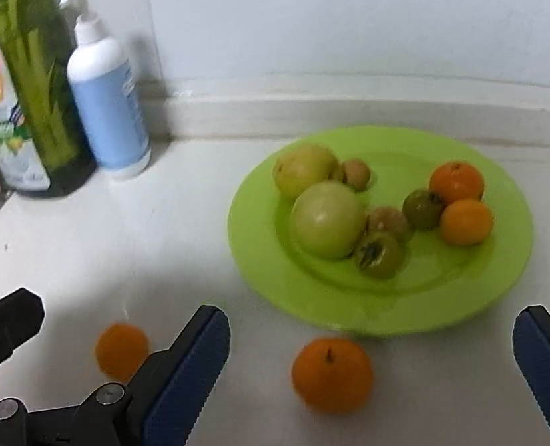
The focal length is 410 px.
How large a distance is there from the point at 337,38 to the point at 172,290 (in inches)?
10.15

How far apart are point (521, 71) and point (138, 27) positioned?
389 millimetres

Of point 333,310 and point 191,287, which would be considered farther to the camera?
point 191,287

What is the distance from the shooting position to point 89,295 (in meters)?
0.288

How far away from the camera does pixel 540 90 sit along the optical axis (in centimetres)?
32.5

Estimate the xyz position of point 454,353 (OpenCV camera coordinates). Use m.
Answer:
(0.100, 0.078, 0.214)

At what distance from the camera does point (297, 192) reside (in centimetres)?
29.4

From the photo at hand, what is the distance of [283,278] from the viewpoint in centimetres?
25.8

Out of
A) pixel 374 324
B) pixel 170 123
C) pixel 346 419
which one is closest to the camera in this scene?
pixel 346 419

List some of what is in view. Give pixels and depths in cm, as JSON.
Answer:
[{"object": "stem", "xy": [330, 357], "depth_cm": 18.8}, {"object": "green plate", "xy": [499, 268], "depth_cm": 23.0}]

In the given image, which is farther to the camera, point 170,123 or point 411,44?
point 170,123

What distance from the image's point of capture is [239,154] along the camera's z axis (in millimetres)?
402

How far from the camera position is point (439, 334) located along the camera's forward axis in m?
0.225

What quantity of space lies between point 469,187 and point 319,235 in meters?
0.115

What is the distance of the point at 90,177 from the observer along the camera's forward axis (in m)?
0.409

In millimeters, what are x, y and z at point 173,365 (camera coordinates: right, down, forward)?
(-25, 33, 90)

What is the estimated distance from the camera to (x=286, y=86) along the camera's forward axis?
1.276ft

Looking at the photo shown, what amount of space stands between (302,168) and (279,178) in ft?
0.065
